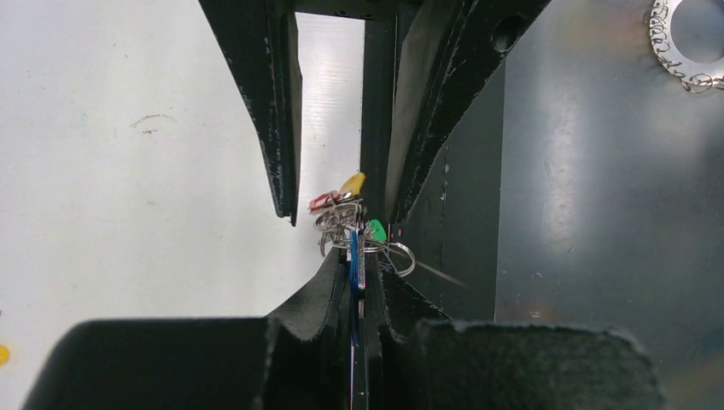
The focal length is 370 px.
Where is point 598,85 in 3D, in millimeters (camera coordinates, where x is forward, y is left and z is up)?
(448, -283, 150)

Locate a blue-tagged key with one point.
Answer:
(354, 275)

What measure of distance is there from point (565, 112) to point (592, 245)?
0.165 meters

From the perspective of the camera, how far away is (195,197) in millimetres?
408

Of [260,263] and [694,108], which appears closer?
[260,263]

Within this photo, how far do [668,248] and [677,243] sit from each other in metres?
0.013

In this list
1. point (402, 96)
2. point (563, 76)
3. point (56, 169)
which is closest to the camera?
point (402, 96)

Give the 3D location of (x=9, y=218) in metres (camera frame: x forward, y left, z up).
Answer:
(0.391, 0.382, -0.010)

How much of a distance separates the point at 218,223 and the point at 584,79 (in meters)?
0.464

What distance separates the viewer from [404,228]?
430mm

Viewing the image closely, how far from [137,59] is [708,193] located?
0.698m

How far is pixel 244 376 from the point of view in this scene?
0.030m

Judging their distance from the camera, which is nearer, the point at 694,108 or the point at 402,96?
the point at 402,96

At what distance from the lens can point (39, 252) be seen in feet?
1.292

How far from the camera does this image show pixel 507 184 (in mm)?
439

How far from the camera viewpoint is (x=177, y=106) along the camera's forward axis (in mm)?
405

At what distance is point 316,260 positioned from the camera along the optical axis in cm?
42.2

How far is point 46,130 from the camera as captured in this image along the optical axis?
1.288 ft
